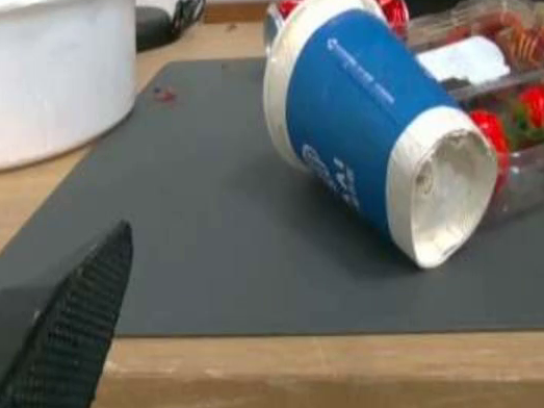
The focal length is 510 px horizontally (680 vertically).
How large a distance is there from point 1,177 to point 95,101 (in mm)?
76

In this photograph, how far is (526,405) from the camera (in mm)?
185

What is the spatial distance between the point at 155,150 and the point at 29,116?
86 mm

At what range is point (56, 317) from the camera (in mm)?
89

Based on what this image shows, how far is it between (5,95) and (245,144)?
16.3 cm

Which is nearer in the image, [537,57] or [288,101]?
[288,101]

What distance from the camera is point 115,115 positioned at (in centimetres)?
41.2

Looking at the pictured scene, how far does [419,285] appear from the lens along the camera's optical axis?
230 mm

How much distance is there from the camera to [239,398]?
0.198 meters

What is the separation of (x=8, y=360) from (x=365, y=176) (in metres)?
0.182

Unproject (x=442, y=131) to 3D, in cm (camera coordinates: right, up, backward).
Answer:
(7.3, 2.3, -21.1)

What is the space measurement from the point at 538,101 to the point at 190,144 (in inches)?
9.67

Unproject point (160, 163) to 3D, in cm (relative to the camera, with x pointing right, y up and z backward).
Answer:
(-7.7, 2.1, -35.8)

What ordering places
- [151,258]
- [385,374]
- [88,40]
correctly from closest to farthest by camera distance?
[385,374] → [151,258] → [88,40]

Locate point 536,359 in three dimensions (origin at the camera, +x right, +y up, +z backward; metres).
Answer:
(0.100, -0.044, -0.188)

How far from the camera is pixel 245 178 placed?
33.1cm

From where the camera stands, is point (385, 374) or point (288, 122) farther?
point (288, 122)

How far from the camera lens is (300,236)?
10.65 inches

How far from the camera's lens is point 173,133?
0.405 m

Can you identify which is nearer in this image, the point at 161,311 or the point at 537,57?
the point at 161,311

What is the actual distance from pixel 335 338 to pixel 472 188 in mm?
89

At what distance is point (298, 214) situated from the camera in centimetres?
28.9

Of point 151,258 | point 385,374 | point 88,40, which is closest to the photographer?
point 385,374
